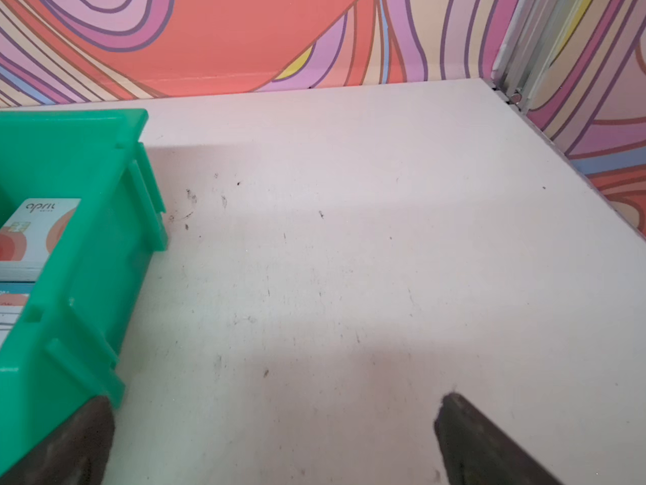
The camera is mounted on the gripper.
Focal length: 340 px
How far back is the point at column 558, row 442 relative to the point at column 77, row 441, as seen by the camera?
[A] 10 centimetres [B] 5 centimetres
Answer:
A
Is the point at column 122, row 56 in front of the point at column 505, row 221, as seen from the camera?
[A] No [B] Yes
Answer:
A
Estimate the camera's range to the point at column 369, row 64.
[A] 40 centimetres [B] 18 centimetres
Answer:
A
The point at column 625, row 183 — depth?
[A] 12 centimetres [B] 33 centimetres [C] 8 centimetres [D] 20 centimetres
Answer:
B
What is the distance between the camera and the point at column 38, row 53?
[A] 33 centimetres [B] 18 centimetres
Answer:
A
